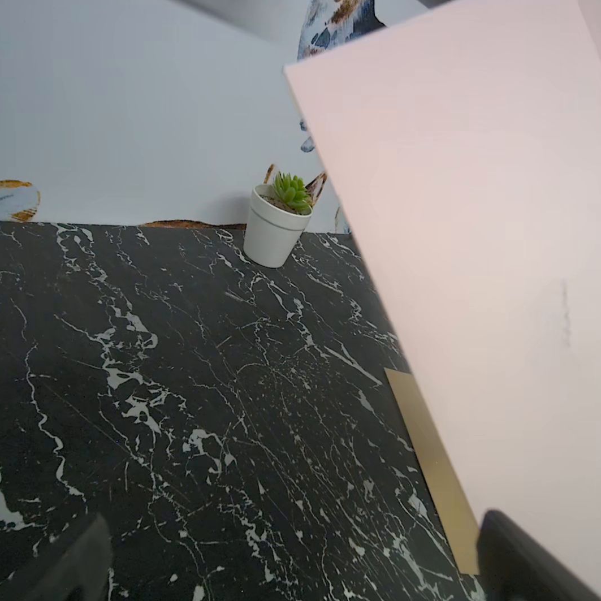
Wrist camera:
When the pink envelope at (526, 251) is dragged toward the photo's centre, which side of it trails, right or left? right
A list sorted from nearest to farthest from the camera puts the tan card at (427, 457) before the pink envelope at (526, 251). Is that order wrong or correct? wrong
